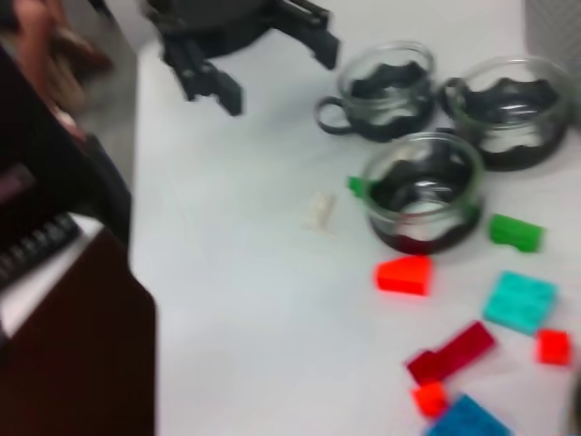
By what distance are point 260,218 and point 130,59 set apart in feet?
8.003

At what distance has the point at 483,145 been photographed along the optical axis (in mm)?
391

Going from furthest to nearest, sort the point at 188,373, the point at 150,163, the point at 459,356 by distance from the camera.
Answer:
the point at 150,163
the point at 188,373
the point at 459,356

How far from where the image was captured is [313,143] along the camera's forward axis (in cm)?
47.7

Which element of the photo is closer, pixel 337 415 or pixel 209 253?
pixel 337 415

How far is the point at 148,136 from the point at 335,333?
1.058 feet

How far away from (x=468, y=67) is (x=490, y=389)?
0.931 feet

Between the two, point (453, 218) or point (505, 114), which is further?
point (505, 114)

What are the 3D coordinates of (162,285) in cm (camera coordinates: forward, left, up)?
(42.2, 10.2, -5.1)

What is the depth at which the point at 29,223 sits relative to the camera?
0.734 metres

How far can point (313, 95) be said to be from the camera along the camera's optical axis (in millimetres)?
522

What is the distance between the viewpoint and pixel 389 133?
43.8 centimetres

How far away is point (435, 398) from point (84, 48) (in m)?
2.828

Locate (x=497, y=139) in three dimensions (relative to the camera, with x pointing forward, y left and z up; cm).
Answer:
(38.2, -13.9, 5.5)

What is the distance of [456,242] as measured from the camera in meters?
0.361

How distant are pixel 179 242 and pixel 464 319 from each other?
0.232 m

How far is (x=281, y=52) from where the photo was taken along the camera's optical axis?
0.592 meters

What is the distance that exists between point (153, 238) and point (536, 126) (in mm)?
304

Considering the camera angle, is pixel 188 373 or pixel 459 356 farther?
pixel 188 373

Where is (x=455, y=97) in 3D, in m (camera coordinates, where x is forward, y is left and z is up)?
(0.405, -0.116, 0.089)

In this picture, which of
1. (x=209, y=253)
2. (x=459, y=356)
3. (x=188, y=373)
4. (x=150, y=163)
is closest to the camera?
(x=459, y=356)

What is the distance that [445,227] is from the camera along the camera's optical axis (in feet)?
1.142

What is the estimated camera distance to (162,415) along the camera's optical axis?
0.350 meters
